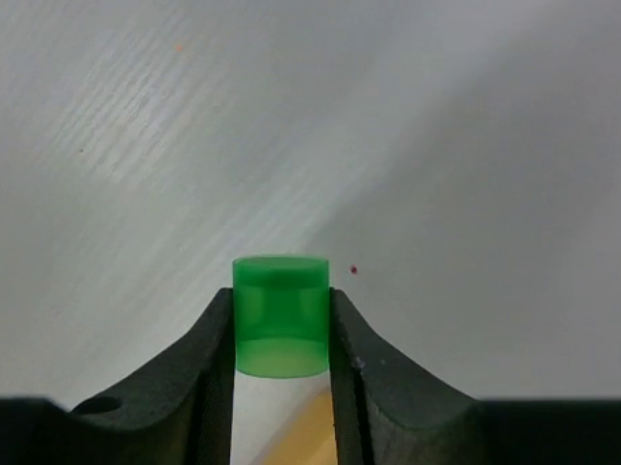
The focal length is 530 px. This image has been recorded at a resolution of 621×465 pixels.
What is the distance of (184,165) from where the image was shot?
0.664 ft

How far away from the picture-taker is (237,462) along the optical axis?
22.8cm

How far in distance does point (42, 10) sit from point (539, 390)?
0.25 metres

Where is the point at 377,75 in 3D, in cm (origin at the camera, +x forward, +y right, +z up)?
(19.8, 2.5, 5.8)

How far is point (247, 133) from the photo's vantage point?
201mm

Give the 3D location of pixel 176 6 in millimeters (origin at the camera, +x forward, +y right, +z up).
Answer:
(191, -49, 83)

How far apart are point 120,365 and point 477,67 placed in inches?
7.23

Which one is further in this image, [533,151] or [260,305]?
[533,151]

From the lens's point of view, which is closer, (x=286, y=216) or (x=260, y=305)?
(x=260, y=305)

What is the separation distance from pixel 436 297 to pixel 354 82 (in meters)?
0.09

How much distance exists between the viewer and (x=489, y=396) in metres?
0.22

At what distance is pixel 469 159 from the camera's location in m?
0.20

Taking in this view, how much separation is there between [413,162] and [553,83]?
0.06 m

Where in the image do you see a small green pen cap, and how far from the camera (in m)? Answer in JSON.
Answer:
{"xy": [282, 314], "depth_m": 0.131}

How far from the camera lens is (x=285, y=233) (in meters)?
0.21

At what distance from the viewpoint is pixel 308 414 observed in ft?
0.72

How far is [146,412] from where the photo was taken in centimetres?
6.8
